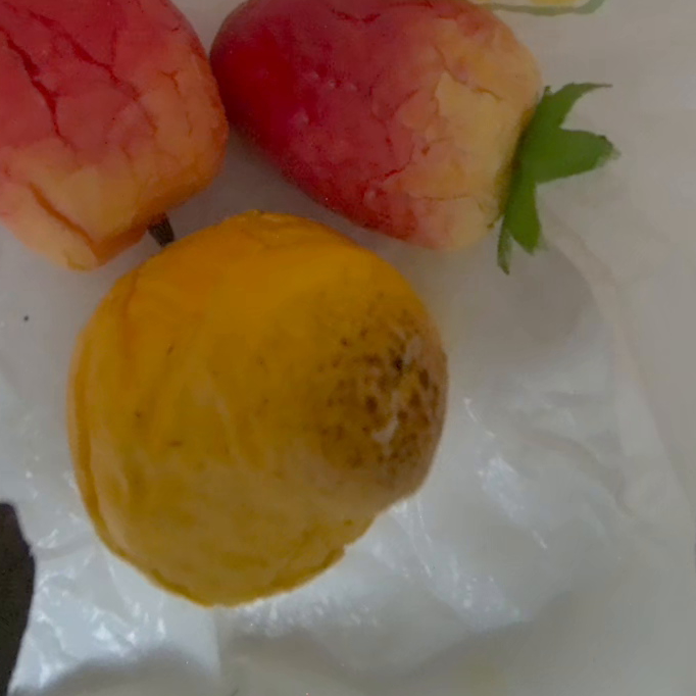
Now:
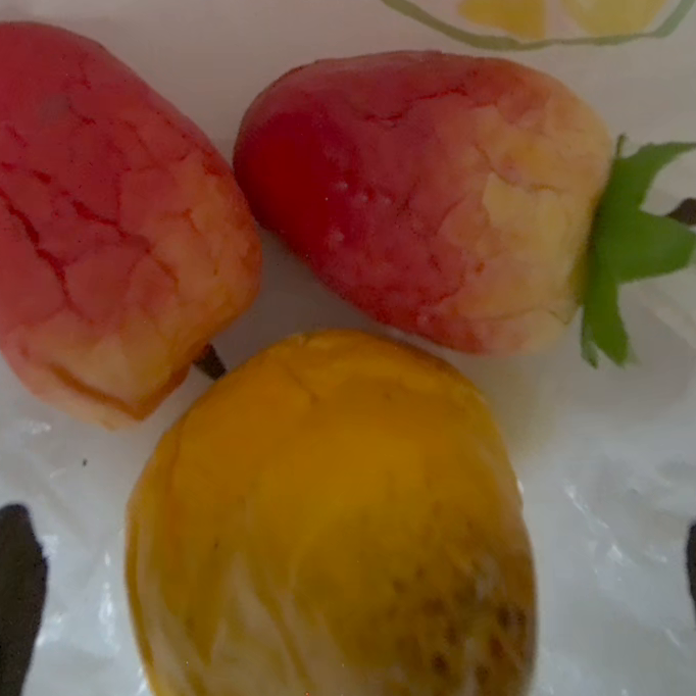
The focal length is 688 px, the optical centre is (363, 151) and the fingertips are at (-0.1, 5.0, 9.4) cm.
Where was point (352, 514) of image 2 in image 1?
[310, 290]
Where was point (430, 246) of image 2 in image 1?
[385, 128]
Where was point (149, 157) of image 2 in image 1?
[145, 21]
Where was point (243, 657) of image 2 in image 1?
[187, 438]
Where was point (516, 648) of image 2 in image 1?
[431, 407]
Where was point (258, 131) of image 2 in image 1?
[237, 31]
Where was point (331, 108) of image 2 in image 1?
[310, 10]
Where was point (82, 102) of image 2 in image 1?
out of view
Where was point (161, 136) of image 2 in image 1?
[157, 8]
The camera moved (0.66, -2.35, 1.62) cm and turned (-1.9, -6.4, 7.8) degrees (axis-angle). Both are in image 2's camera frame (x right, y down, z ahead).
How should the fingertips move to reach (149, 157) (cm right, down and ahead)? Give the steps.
Match in image 1: (145, 21)
Lens distortion: small
With the camera's turn undone = (145, 21) rotated by (1.9, 6.4, -7.8) degrees = (209, 27)
Shift in y = 27 - 157 = -130 px
Pixels from centre = 27 - 151 = -124 px
Depth = (focal length * move down - pixels from centre * move ahead) / shift = (688 * (-2.35) - (-124) * 1.62) / (-130) = (-1616.8 - (-200.88)) / (-130) = -1415.92 / (-130) = 10.9 cm
Right of the camera = (x - centre x) * depth / focal length = (149 - 363) * 10.9 / 688 = -3.4 cm
Down from the camera = (y - centre y) * depth / focal length = (157 - 151) * 10.9 / 688 = 0.1 cm
Offset = (right, down, depth) - fingertips = (-3.4, 0.1, 10.9) - (-0.1, 5.0, 9.4) = (-3.3, -4.9, 1.5) cm
Between the fingers? no
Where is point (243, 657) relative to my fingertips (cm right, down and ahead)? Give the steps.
Match in image 1: (187, 438)
Lens distortion: small
With the camera's turn undone = (187, 438) rotated by (1.9, 6.4, -7.8) degrees = (306, 422)
Shift in y = 422 - 657 = -235 px
Pixels from centre = 422 - 151 = 271 px
Depth = (focal length * move down - pixels from centre * move ahead) / shift = (688 * (-2.35) - 271 * 1.62) / (-235) = (-1616.8 - 439.02) / (-235) = -2055.82 / (-235) = 8.7 cm
Right of the camera ~ -1.5 cm
Down from the camera ~ 6.1 cm
Offset = (right, down, depth) - fingertips = (-1.5, 6.1, 8.7) - (-0.1, 5.0, 9.4) = (-1.4, 1.1, -0.7) cm
Between the fingers? yes
